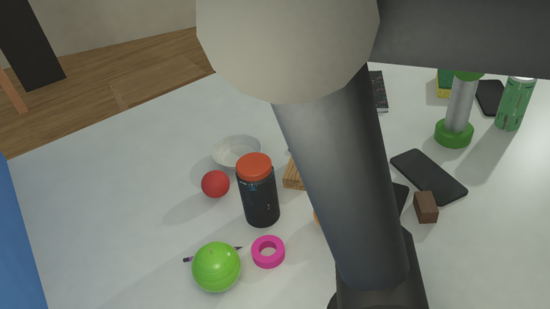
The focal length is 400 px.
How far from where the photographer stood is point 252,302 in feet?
2.13

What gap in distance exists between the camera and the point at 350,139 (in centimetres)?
31.0

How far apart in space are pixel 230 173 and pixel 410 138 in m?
0.42

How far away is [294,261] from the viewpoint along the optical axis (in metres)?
0.70

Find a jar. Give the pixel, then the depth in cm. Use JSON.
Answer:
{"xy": [258, 189], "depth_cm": 68.8}

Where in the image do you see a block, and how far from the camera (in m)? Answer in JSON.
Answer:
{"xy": [425, 207], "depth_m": 0.722}

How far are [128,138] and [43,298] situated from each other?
17.91 inches

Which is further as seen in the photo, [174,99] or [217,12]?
[174,99]

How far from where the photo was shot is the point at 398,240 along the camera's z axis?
414 millimetres

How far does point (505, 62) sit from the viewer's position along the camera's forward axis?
26.6cm

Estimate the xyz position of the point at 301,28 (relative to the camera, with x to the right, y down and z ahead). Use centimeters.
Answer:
(1.5, -7.3, 23.2)

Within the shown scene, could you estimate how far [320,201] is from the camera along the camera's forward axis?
36.6 cm

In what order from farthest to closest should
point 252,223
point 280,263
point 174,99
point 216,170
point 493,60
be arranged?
point 174,99
point 216,170
point 252,223
point 280,263
point 493,60

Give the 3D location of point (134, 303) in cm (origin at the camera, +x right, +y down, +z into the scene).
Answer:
(-23.7, 25.1, 67.1)

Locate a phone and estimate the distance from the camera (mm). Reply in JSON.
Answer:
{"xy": [428, 176], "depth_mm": 809}

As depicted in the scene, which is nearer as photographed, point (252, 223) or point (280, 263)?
point (280, 263)

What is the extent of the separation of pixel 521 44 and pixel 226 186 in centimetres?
62.9

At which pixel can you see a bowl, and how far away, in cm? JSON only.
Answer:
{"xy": [235, 149], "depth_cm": 94.3}

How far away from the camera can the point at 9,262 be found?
2.009 feet

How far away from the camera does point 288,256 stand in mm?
709

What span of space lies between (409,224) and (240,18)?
1.995 feet
